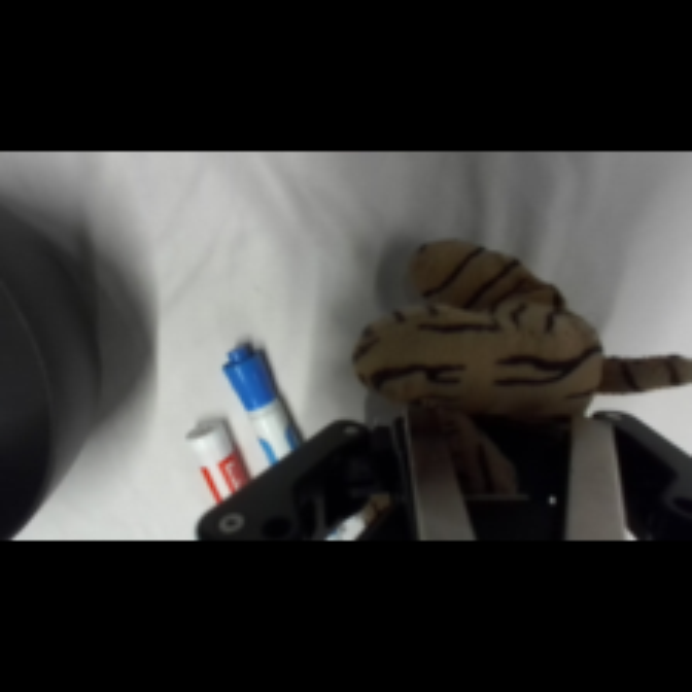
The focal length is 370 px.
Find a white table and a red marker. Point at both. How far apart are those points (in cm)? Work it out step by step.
White table: at (310, 248), depth ≈ 16.6 cm
Red marker: at (217, 458), depth ≈ 18.4 cm
Gap in the image plane ≈ 11.0 cm
Depth gap = 18.4 − 16.6 = 1.8 cm
Total distance = √(gap in the image plane² + depth gap²) = √(11.0² + 1.8²) = 11.1 cm
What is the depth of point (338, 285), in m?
0.170
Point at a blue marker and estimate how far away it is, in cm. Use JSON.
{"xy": [261, 400], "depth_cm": 17.4}
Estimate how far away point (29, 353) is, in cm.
18.3
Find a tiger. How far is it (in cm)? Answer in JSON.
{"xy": [483, 344], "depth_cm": 11.3}
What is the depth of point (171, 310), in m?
0.178
